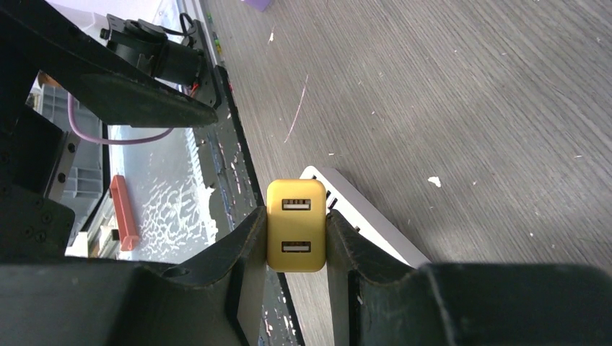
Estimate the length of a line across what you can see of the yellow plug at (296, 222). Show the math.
Actual size ≈ 3.9 cm
Edge pixels: (296, 179), (296, 272)
Apparent size = 272 - 179 = 93 px
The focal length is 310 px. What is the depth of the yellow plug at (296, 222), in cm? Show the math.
Depth = focal length * actual size / apparent size = 310 * 3.9 / 93 = 13.0 cm
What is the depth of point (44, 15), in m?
0.142
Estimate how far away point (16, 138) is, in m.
0.162
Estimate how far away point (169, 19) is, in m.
0.664
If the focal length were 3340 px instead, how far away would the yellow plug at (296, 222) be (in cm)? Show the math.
Depth = focal length * actual size / apparent size = 3340 * 3.9 / 93 = 140.1 cm
